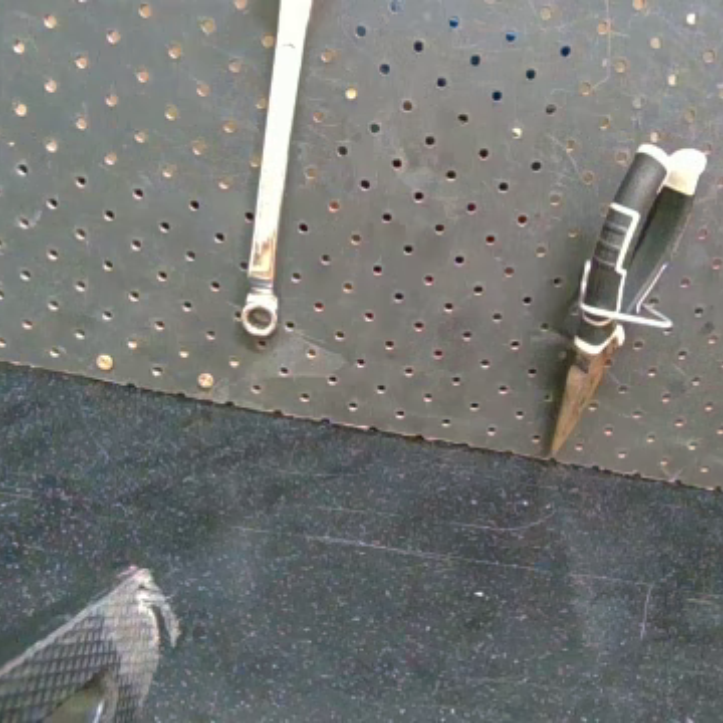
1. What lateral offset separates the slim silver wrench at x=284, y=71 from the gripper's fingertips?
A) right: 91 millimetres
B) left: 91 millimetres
B)
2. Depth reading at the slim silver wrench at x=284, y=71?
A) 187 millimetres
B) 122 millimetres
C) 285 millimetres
C)
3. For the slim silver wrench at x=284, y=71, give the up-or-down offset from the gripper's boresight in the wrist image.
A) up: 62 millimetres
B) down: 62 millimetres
A)
